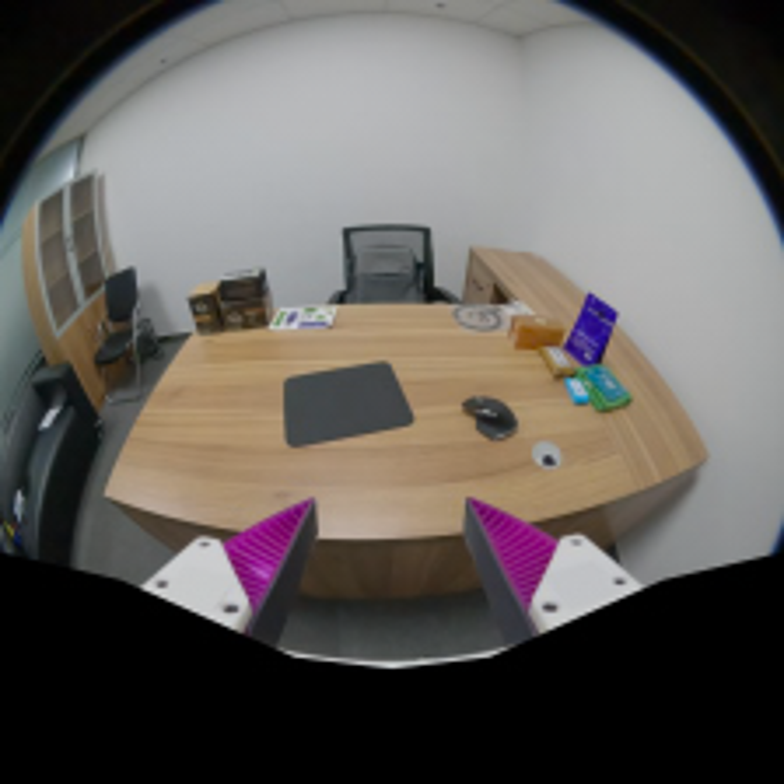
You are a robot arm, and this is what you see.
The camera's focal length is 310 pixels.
Which is nearer to us in this shot, the low shelf at (236, 306) or the black office chair at (383, 267)? low shelf
Which would the camera see as farther away: the dark grey mouse mat at (341, 407) or the wooden desk at (246, 449)? dark grey mouse mat
Width of the dark grey mouse mat at (341, 407) please. Give it in cm. Leave out the unit. 25.6
